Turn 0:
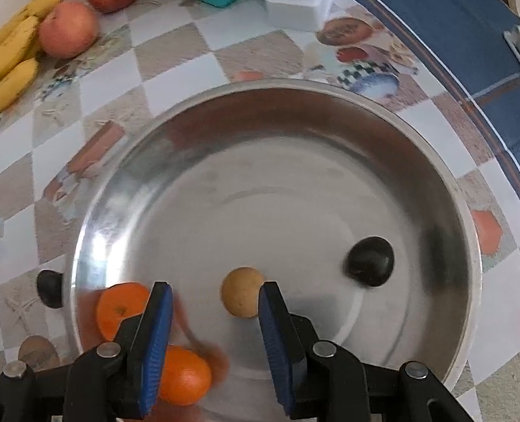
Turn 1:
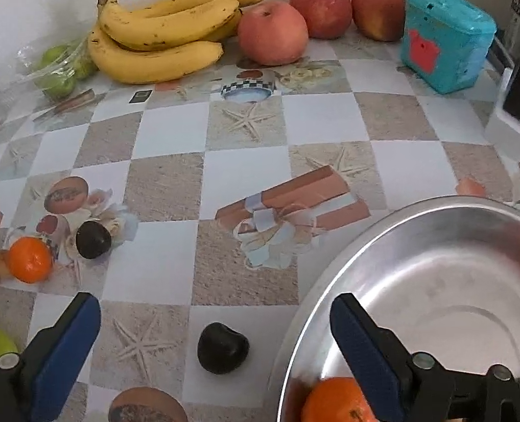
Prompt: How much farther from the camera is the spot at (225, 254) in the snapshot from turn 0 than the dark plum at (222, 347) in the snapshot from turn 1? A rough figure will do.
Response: 35 millimeters

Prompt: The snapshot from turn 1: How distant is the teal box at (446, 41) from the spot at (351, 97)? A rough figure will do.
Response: 112 millimeters

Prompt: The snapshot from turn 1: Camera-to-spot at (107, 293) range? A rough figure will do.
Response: 196 millimeters

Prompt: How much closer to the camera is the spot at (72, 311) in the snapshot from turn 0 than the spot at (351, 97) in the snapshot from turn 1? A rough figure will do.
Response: 111 millimeters

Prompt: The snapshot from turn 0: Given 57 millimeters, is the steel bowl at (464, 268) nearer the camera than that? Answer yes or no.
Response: no

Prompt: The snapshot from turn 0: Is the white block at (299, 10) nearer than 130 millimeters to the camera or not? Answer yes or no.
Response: no

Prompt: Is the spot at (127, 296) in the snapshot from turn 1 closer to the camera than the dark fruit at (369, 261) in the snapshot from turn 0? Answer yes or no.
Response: no

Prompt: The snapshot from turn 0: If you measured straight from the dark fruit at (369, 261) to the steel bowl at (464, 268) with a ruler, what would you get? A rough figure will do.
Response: 53 millimeters

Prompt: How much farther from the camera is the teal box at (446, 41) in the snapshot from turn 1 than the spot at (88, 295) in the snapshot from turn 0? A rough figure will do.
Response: 50 millimeters

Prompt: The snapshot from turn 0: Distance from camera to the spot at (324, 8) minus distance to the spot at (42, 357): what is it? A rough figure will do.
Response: 49 millimeters

